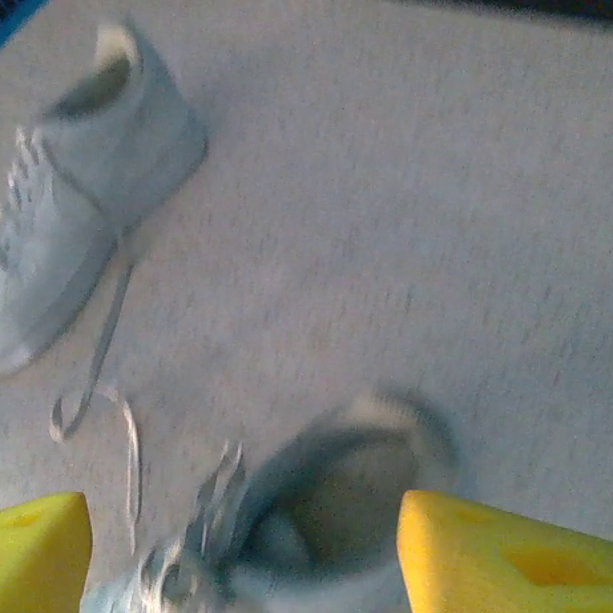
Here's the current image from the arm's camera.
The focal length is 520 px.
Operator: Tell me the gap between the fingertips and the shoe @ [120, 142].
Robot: 34.3 cm
